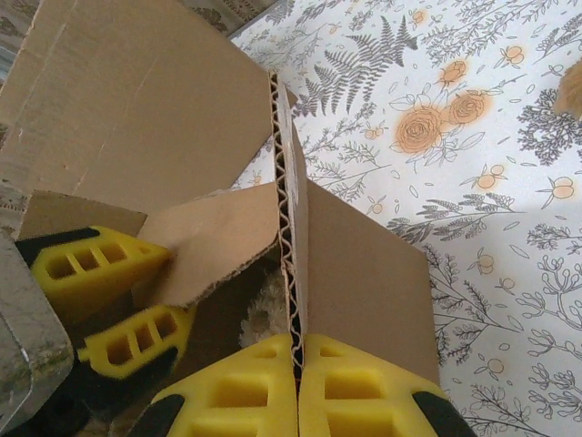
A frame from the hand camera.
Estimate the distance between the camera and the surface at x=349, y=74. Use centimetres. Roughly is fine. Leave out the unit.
38
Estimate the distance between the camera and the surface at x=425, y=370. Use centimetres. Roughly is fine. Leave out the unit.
22
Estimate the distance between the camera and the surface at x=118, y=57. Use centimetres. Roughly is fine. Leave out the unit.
30
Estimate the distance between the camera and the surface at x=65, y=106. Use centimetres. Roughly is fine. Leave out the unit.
30
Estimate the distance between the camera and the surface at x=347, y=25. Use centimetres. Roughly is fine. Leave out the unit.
41
